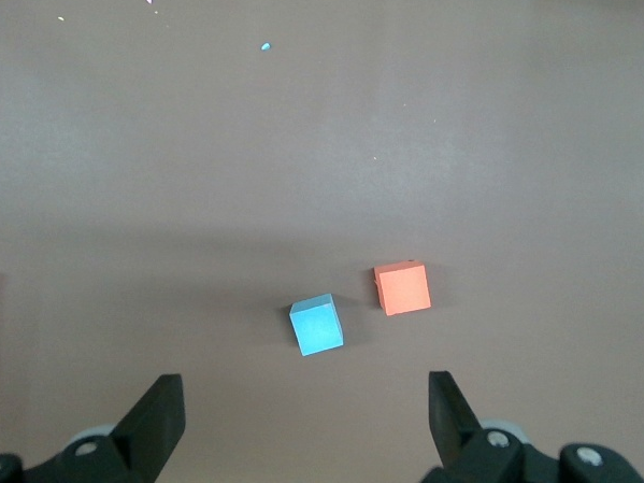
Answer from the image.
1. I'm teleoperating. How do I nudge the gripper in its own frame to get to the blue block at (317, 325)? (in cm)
Using the gripper's own axes, the move from the fingertips to the blue block at (317, 325) is 1 centimeter to the left, 12 centimeters down and 39 centimeters forward.
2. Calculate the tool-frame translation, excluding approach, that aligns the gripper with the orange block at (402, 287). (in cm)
Move 11 centimeters to the right and 7 centimeters down.
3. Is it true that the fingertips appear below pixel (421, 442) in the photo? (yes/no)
No.
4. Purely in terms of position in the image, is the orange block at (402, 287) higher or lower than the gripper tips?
In the image, the orange block at (402, 287) appears higher than the gripper tips.
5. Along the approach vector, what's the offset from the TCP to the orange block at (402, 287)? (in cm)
Around 39 centimeters to go.
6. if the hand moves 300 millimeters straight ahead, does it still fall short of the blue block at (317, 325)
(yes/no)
Yes
